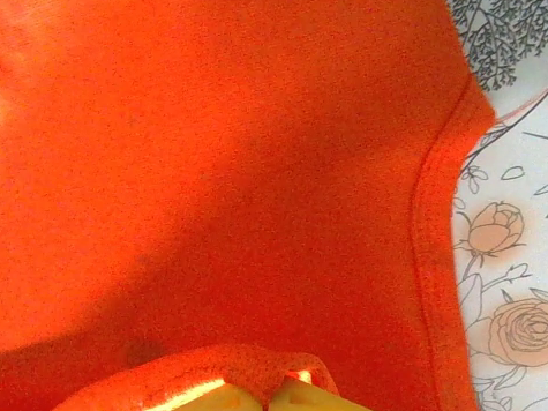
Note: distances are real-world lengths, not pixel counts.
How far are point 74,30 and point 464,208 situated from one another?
0.16 meters

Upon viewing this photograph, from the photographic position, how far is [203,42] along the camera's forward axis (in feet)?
0.54

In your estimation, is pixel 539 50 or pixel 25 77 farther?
pixel 25 77

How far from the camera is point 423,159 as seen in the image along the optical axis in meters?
0.16

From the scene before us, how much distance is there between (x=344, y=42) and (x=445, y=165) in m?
0.05

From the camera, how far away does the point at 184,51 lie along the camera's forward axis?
168 mm

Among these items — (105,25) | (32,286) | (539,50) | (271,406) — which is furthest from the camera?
(32,286)

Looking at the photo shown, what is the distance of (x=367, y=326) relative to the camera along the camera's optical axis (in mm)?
167

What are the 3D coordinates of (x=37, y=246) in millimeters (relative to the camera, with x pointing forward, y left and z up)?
(197, 106, -18)

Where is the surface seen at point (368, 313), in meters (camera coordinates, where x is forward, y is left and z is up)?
(0.166, -0.035, -0.040)

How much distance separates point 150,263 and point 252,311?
0.156 ft

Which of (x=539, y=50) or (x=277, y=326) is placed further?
(x=277, y=326)

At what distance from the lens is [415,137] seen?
156mm

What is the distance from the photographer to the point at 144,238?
0.607 feet

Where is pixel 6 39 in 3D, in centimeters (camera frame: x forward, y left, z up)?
(18.2, 10.9, 6.8)

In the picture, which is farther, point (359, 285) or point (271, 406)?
point (359, 285)

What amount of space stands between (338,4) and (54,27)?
110 mm

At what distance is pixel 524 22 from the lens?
14.6 cm

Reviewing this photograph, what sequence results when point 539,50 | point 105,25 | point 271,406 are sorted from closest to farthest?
point 271,406
point 539,50
point 105,25

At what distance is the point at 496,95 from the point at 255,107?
0.08m

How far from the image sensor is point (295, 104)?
6.42 inches

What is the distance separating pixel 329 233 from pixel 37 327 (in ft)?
0.46

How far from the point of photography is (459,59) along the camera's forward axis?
151 mm
